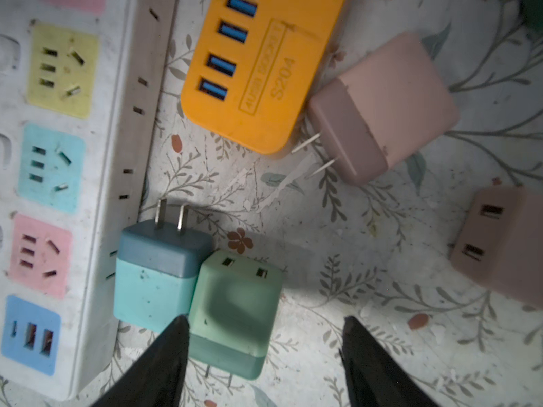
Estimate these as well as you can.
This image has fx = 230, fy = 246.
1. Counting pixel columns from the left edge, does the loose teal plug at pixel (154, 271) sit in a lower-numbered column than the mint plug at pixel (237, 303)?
yes
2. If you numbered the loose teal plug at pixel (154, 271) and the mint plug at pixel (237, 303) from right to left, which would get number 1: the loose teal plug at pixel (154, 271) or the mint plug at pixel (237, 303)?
the mint plug
